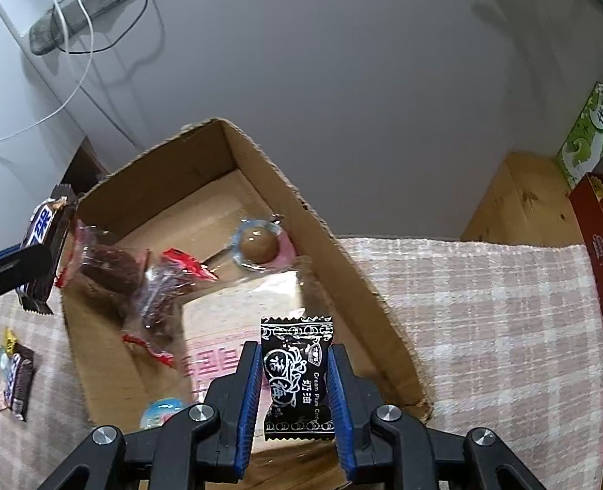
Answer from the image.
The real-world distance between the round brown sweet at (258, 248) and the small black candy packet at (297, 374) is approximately 5.1 in.
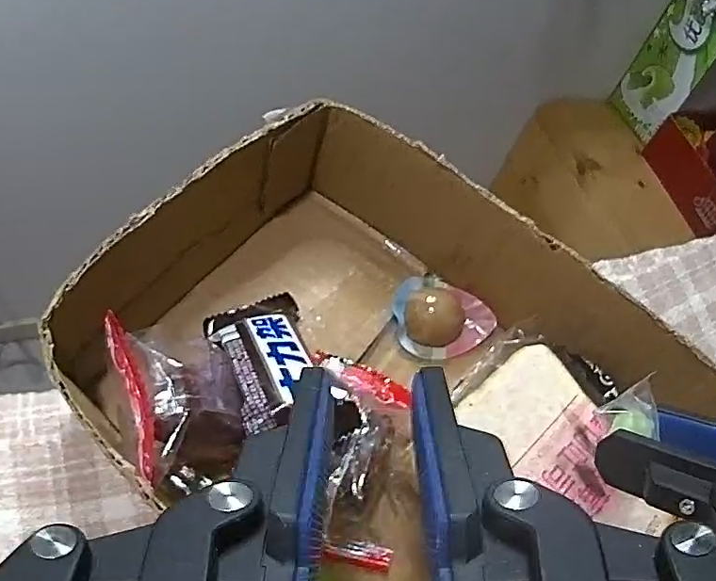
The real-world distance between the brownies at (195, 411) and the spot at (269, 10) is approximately 18.4 in.
